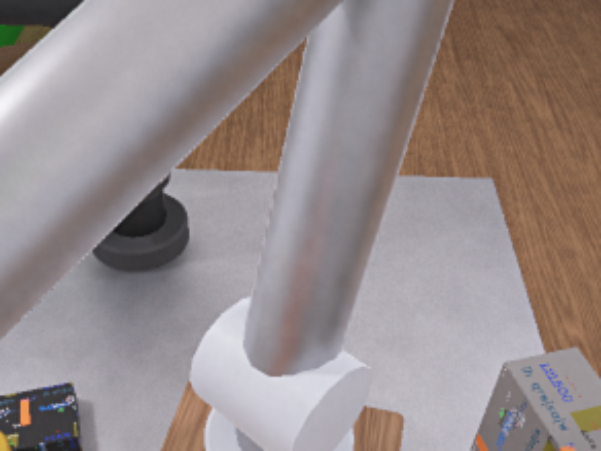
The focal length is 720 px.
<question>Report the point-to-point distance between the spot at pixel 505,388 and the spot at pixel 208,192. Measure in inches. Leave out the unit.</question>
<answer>22.7</answer>
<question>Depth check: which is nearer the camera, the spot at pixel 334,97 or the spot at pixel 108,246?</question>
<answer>spot at pixel 334,97</answer>
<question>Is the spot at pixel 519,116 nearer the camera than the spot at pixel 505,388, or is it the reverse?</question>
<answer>spot at pixel 505,388</answer>
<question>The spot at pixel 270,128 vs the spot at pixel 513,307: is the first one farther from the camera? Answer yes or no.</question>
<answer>Yes</answer>
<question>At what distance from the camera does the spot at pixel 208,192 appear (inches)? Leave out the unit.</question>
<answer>39.4</answer>
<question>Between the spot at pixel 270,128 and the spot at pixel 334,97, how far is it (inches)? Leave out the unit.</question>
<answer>73.2</answer>
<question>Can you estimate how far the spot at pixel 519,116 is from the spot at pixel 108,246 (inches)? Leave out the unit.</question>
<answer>72.9</answer>
